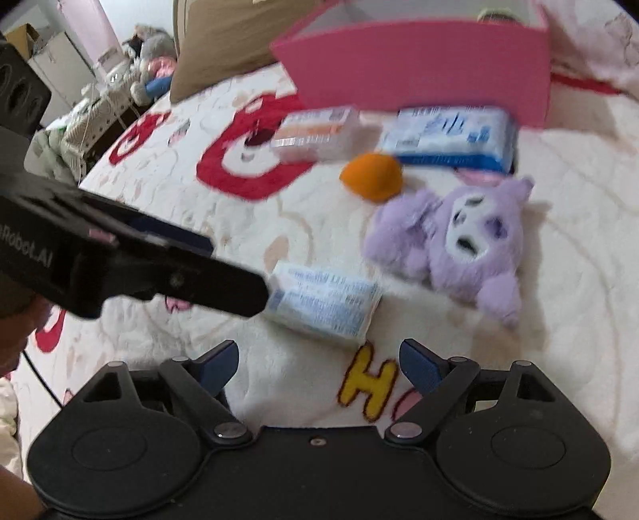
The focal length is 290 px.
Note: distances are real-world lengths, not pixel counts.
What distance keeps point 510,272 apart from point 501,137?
5.07 inches

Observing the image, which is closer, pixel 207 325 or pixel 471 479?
pixel 471 479

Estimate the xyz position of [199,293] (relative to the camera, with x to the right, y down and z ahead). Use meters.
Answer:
(-0.041, 0.006, 0.099)

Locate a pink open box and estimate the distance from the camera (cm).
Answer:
[419, 68], 21.0 cm

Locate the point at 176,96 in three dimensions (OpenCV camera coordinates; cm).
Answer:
(-38.7, -49.6, 64.2)

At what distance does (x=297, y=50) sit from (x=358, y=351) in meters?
0.295

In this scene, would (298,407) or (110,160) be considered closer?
(298,407)

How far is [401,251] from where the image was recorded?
170 mm

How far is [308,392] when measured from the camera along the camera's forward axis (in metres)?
0.172

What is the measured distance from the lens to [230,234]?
0.279 meters

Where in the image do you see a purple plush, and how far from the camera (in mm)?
[459, 240], 147 mm

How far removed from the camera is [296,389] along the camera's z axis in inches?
6.93

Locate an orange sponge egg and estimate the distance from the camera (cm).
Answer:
(372, 176), 21.1 cm

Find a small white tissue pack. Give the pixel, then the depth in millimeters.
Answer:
[326, 308], 179 millimeters

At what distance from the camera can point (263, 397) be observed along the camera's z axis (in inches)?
7.08

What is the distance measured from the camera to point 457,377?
3.13 inches

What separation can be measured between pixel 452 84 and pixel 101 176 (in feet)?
2.686

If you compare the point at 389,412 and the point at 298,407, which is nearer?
the point at 389,412

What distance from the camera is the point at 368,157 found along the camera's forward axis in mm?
214

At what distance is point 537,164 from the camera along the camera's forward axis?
181mm

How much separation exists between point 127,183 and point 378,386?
60.4 centimetres
